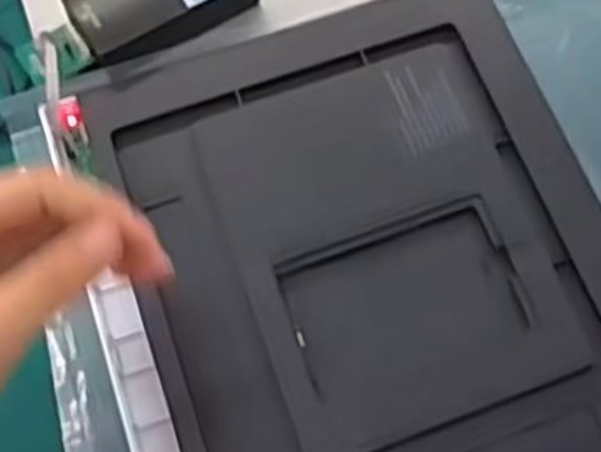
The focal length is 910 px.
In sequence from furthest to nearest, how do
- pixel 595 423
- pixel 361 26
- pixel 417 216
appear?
pixel 361 26
pixel 417 216
pixel 595 423

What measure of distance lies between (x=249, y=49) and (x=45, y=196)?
0.243 m

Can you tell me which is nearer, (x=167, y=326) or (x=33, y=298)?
(x=33, y=298)

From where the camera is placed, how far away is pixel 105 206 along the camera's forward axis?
1.063 feet

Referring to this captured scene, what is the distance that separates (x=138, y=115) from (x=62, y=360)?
14.0 centimetres

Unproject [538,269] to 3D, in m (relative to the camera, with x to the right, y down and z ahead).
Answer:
(0.126, 0.023, 0.470)

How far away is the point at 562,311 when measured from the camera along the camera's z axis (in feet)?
1.511

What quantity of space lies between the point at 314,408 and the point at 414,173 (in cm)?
13.9

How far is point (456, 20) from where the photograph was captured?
0.531 meters

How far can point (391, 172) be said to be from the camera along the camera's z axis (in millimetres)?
496

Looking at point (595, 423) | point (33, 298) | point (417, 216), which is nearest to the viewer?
point (33, 298)

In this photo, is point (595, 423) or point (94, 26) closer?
point (595, 423)

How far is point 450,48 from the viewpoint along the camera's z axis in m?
0.524

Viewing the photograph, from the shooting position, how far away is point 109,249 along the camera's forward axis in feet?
1.053

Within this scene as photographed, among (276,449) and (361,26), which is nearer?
(276,449)

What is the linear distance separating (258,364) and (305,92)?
0.160 metres

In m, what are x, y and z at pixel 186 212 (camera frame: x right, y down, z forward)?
(-0.061, -0.007, 0.492)

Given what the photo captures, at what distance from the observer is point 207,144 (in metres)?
0.508

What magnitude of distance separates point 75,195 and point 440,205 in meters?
0.226

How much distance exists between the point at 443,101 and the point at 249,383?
0.191 m

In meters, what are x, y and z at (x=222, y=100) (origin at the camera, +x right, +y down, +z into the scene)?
(-0.044, -0.071, 0.522)

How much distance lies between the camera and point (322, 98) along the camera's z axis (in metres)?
0.516

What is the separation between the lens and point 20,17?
1.855ft
